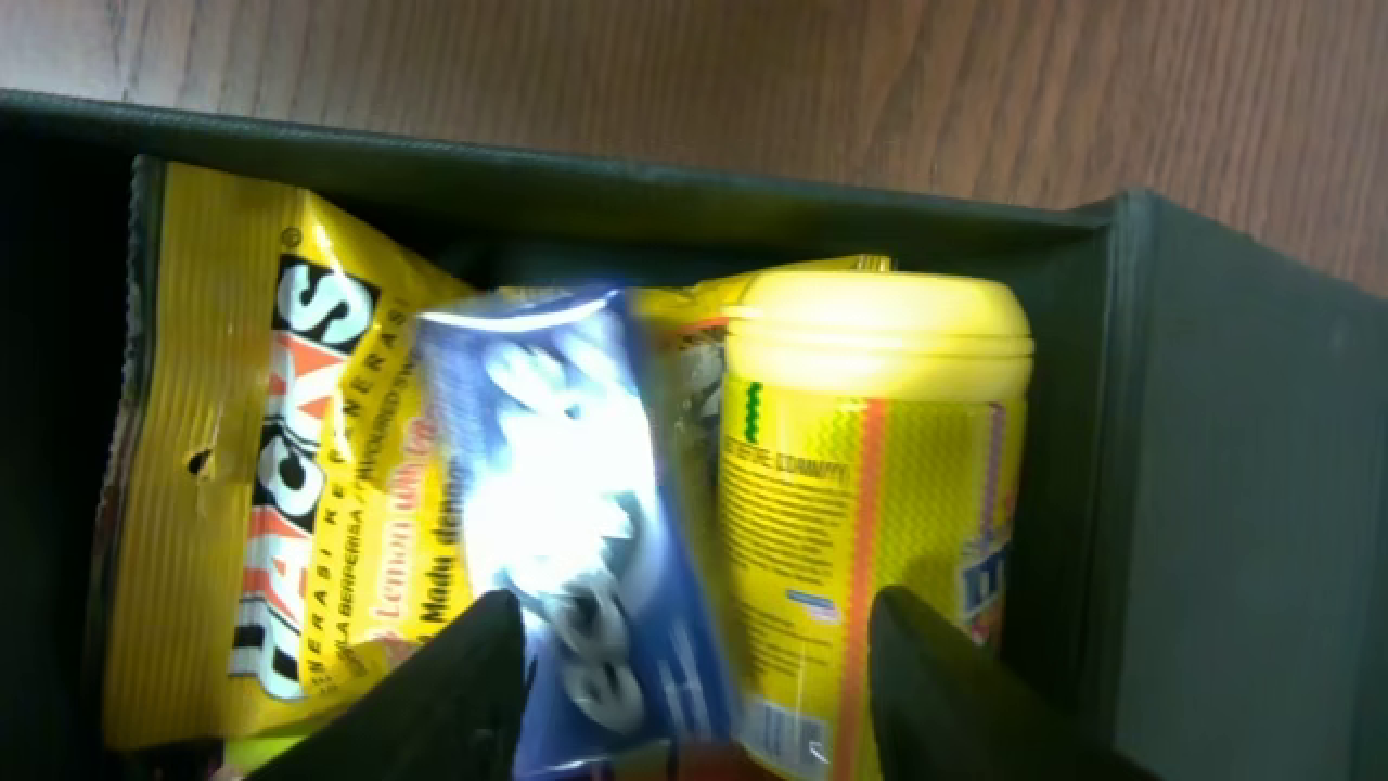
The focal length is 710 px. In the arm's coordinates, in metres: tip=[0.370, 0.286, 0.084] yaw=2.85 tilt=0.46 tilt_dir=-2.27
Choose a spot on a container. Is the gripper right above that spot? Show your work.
Container: pixel (879, 359)
Spot straight below the gripper: (672, 618)
Error right in the picture ≈ 0.029 m
Error up in the picture ≈ 0.039 m
Picture right, in the arm's axes = (cos(yaw), sin(yaw)) = (cos(2.85), sin(2.85)) = (-0.958, 0.287)
Picture up, in the arm's axes = (-sin(yaw), cos(yaw)) = (-0.287, -0.958)
Move = error right × picture right + error up × picture up = 0.029 × (-0.958, 0.287) + 0.039 × (-0.287, -0.958) = (-0.039, -0.029) m
Goal = tip + move = (0.370, 0.286) + (-0.039, -0.029) = (0.331, 0.257) m
Distance to move = √((-0.039)² + (-0.029)²) = 0.049 m
Lined up (within 0.02 m)? 0.049 ≥ 0.02, so no
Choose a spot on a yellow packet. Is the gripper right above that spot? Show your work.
Yellow packet: pixel (283, 549)
Spot straight below the gripper: (672, 618)
Error right in the picture ≈ -0.069 m
Error up in the picture ≈ 0.003 m
Picture right, in the arm's axes = (cos(yaw), sin(yaw)) = (cos(2.85), sin(2.85)) = (-0.958, 0.287)
Picture up, in the arm's axes = (-sin(yaw), cos(yaw)) = (-0.287, -0.958)
Move = error right × picture right + error up × picture up = -0.069 × (-0.958, 0.287) + 0.003 × (-0.287, -0.958) = (0.065, -0.023) m
Goal = tip + move = (0.370, 0.286) + (0.065, -0.023) = (0.435, 0.263) m
Distance to move = √(0.065² + (-0.023)²) = 0.069 m
Lined up (within 0.02 m)? 0.069 ≥ 0.02, so no
